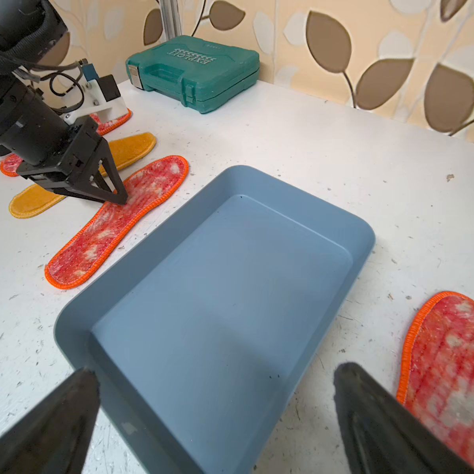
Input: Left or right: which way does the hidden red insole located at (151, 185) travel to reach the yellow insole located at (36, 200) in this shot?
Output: left
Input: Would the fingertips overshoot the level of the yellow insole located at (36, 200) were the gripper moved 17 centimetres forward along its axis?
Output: no
